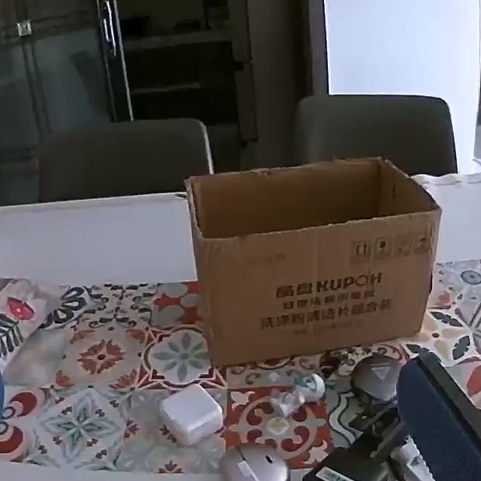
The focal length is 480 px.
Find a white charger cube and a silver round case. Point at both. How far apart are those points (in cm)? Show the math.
White charger cube: pixel (192, 416), depth ≈ 38.7 cm
Silver round case: pixel (256, 475), depth ≈ 32.7 cm
Offset across the image ≈ 5.6 cm
Depth offset = 38.7 - 32.7 = 6.0 cm
Distance = √(offset across the image² + depth offset²) = √(5.6² + 6.0²) = 8.2 cm
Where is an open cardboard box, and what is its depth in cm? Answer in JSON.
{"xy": [315, 267], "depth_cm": 42.2}
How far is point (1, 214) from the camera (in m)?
0.892
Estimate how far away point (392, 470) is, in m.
0.332
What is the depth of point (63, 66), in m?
1.727
